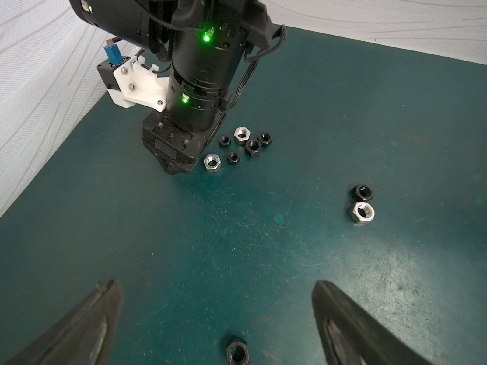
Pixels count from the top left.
**Question:** How much farther forward along the gripper's axis is the lone nut located at column 236, row 353 than the fingertips, in inches? Answer in a sentence.
**Answer:** Depth-wise, along the approach, the lone nut located at column 236, row 353 lies in front of the fingers by 2.1 inches.

**Question:** Should the hand be moved left or right to match up with the lone nut located at column 236, row 353? Answer in a sentence.
**Answer:** Relative to the end effector, the lone nut located at column 236, row 353 falls on the right.

**Question:** From the gripper's perspective, how far above or below its aim is the lone nut located at column 236, row 353, in inches? Answer in a sentence.
**Answer:** On the wrist cam picture, the lone nut located at column 236, row 353 is away from where the fingers aim, vertically, by 6.7 inches down.

